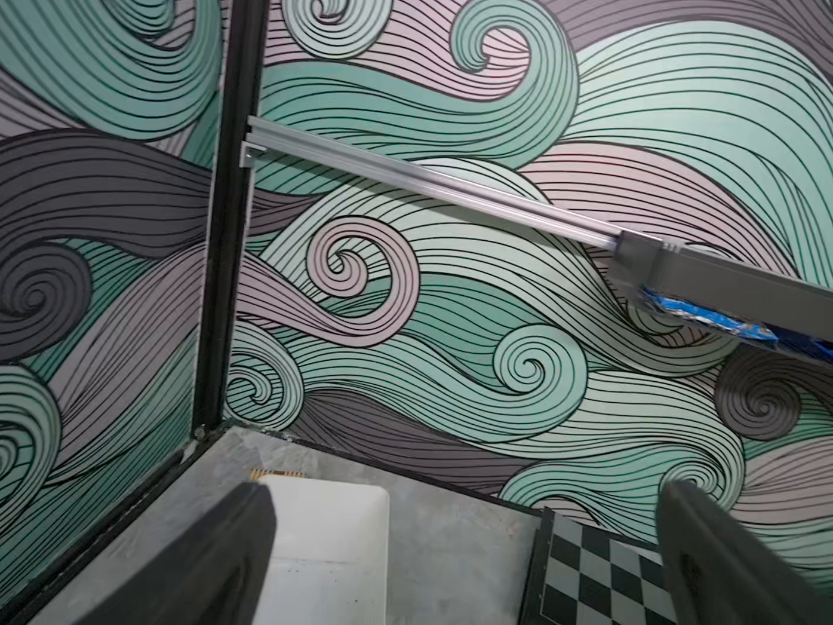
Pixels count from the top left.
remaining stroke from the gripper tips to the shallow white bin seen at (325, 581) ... 17 cm
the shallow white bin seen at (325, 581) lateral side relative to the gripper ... Left
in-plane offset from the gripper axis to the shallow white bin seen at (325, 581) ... Left by 14 cm, down by 36 cm
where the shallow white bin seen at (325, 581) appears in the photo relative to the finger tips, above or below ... Below
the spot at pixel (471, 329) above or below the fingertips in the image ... Above
